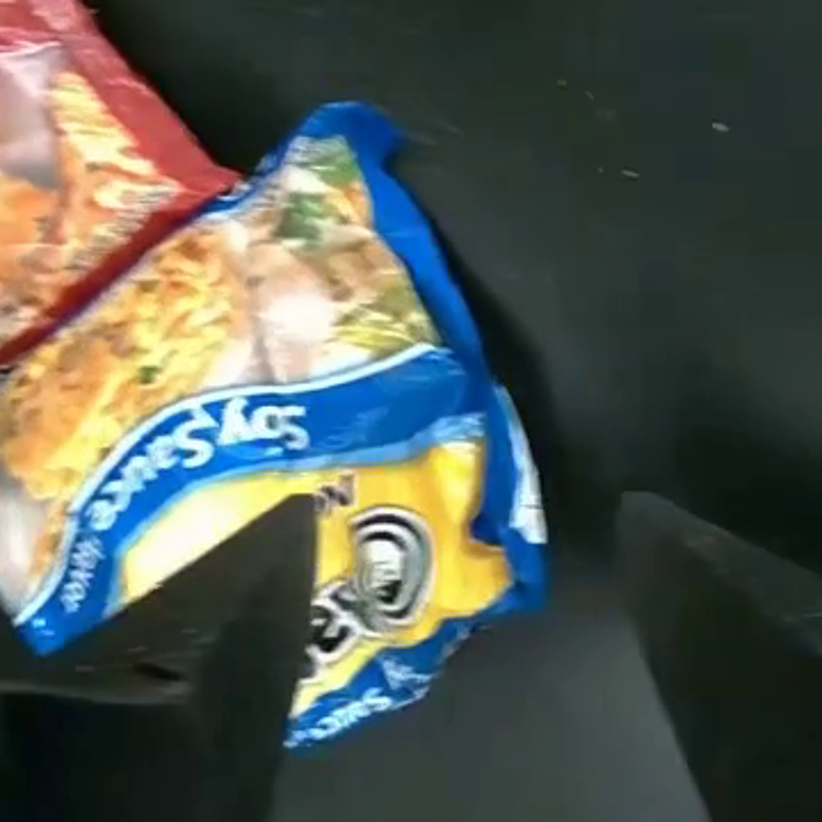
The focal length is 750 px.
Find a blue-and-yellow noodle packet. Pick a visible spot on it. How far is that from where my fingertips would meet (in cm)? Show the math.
Where the fingertips would meet: at (488, 533), depth ~ 10.9 cm
Blue-and-yellow noodle packet: at (266, 375), depth ~ 14.6 cm
Ahead = object depth - fingertip depth = 14.6 - 10.9 = 3.7 cm
Right of the fingertips ~ -4.0 cm
Down from the fingertips ~ -2.5 cm
Straight-line distance = sqrt(ahead**2 + right**2 + down**2) = sqrt(3.7**2 + (-4.0)**2 + (-2.5)**2) = 6.0 cm
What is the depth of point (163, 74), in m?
0.192
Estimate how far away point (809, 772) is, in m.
0.064
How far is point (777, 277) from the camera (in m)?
0.142
